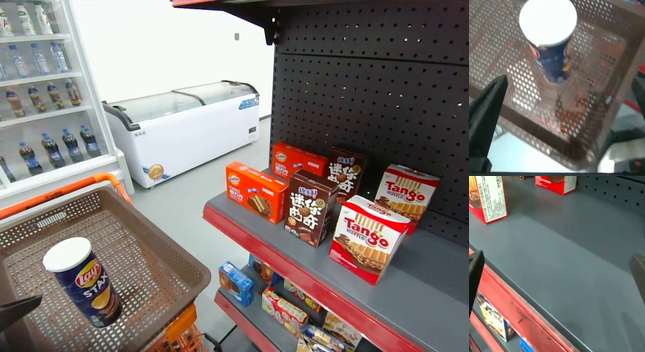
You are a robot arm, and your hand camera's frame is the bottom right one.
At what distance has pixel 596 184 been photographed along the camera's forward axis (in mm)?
443

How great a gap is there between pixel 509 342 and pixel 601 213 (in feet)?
1.594

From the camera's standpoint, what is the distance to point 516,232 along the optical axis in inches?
13.96

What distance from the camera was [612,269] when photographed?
0.304 metres

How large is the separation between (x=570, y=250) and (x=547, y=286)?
86 mm

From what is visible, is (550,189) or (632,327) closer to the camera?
(632,327)

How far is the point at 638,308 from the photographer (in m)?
0.258

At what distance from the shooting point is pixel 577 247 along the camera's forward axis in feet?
1.097

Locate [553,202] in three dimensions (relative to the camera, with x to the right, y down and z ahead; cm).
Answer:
(-0.7, -14.4, 44.3)

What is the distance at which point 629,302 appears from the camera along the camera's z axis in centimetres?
26.3

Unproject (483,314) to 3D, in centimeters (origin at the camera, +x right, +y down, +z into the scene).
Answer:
(-25.4, 17.6, 65.5)

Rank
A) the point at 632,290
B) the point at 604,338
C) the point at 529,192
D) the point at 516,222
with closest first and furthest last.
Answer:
the point at 604,338 → the point at 632,290 → the point at 516,222 → the point at 529,192

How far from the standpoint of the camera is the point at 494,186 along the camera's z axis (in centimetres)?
33.9

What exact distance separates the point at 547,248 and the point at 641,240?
6.80 inches

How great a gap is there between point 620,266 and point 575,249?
0.257ft

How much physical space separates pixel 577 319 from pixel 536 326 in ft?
0.167

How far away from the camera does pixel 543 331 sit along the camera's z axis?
231 mm

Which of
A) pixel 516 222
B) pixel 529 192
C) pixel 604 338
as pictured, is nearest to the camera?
pixel 604 338

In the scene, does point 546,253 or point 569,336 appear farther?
point 546,253

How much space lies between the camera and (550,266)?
11.85 inches

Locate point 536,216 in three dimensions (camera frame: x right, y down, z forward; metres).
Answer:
(-0.041, -0.101, 0.398)

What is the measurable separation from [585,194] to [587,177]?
0.127ft

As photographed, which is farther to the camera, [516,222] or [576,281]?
[516,222]
